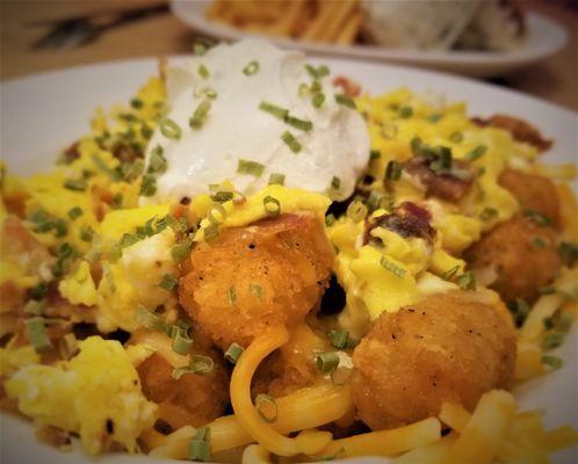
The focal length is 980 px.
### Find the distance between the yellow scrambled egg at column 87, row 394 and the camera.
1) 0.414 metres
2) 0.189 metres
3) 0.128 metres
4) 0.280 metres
2)

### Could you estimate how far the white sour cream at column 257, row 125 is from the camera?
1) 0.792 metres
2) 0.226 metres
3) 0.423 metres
2)

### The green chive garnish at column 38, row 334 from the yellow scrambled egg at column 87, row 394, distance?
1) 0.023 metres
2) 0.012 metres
1)

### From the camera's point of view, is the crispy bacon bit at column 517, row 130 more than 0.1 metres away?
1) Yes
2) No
1)

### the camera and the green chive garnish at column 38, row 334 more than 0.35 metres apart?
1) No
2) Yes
1)

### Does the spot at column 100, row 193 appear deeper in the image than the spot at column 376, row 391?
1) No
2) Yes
2)

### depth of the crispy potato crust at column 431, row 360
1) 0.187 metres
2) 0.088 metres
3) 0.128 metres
1)

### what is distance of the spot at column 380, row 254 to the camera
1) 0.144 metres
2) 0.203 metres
2)

